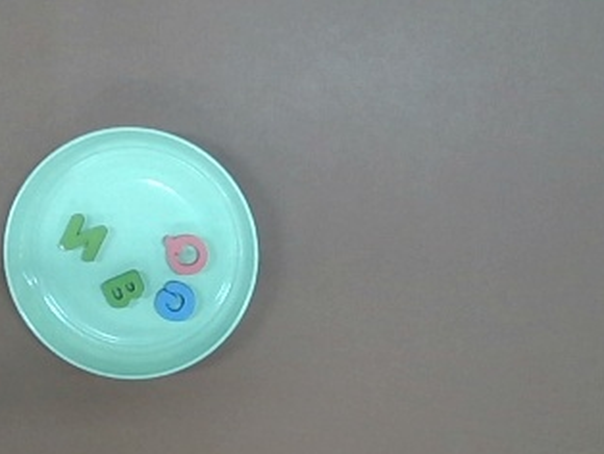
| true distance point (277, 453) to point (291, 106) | 287 millimeters |
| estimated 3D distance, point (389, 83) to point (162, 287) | 241 millimeters |
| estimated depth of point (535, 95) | 616 millimeters |
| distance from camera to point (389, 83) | 602 millimeters |
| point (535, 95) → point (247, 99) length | 227 millimeters |
